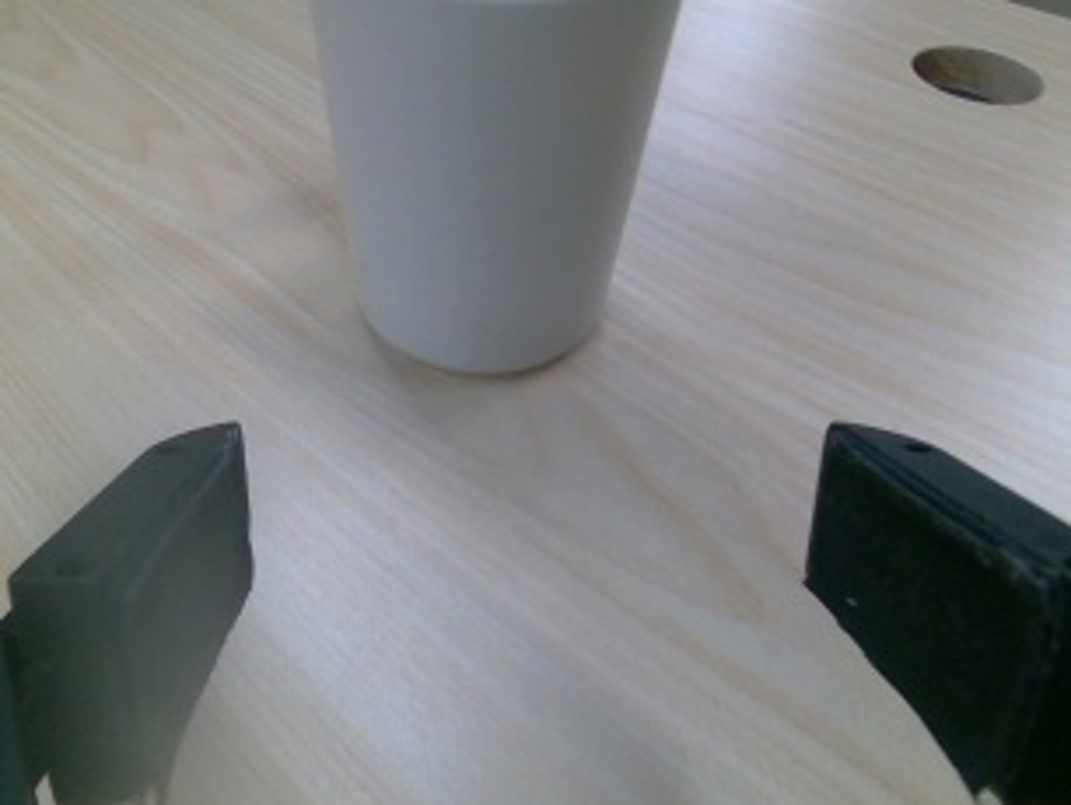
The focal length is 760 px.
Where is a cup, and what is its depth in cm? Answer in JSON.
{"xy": [491, 166], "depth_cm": 14.8}
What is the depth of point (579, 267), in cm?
17.8
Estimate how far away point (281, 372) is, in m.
0.20
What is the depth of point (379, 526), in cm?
17.1
